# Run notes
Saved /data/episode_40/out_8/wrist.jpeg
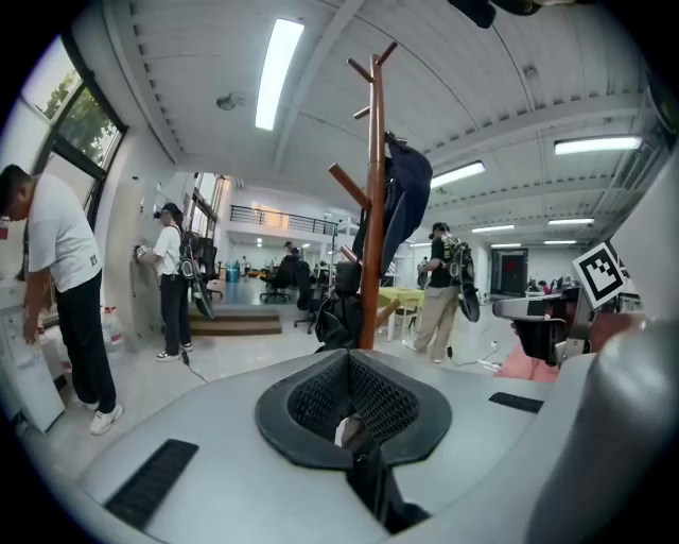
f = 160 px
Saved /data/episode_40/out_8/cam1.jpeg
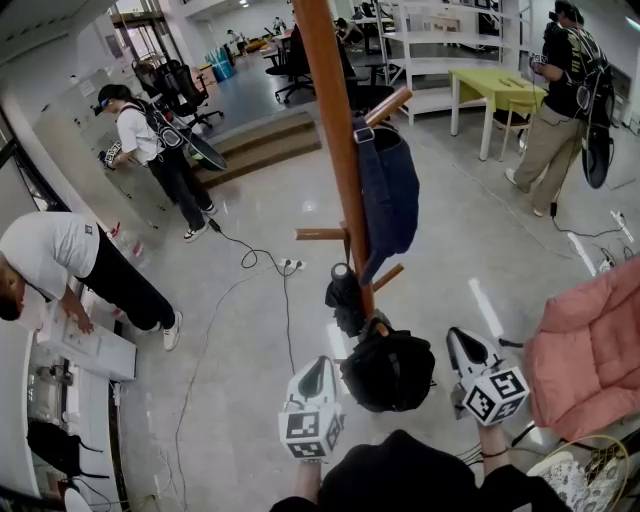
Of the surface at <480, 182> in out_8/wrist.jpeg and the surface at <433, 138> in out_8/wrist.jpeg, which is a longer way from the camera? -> the surface at <480, 182> in out_8/wrist.jpeg
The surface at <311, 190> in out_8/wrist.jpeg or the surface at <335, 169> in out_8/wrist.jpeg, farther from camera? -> the surface at <311, 190> in out_8/wrist.jpeg
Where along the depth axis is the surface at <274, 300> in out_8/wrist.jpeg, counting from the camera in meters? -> 3.17 m
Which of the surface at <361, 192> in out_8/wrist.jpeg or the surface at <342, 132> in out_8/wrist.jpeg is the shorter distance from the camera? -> the surface at <361, 192> in out_8/wrist.jpeg
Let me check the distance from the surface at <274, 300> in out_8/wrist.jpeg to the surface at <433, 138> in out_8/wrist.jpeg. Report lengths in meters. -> 3.93 m
